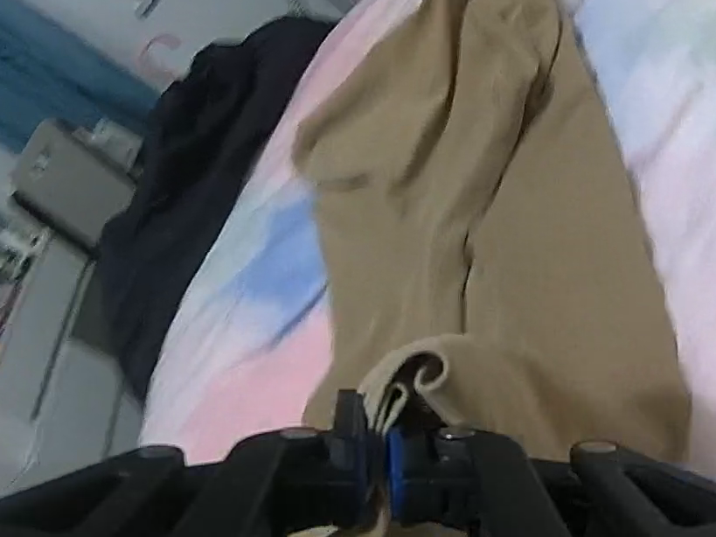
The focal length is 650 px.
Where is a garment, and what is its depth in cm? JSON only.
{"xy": [213, 122], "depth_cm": 76.2}
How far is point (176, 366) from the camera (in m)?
0.690
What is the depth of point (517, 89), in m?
0.413
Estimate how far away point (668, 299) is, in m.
0.293
